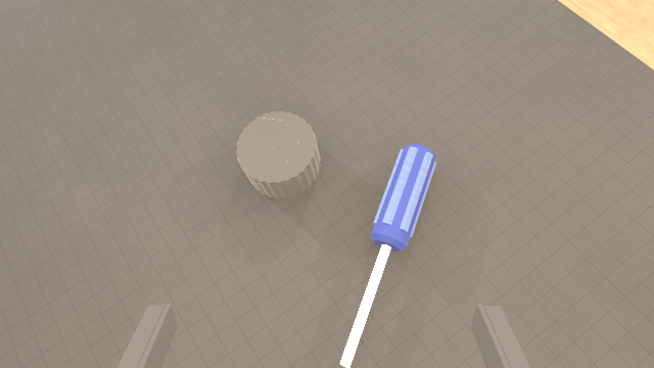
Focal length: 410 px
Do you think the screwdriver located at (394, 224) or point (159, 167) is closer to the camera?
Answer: screwdriver located at (394, 224)
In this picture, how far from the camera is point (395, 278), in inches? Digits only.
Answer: 9.8
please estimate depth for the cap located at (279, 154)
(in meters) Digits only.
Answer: 0.257
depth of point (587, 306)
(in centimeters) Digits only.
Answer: 23.3
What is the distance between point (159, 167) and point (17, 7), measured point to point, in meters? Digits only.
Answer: 0.230
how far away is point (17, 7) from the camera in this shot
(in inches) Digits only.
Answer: 14.6
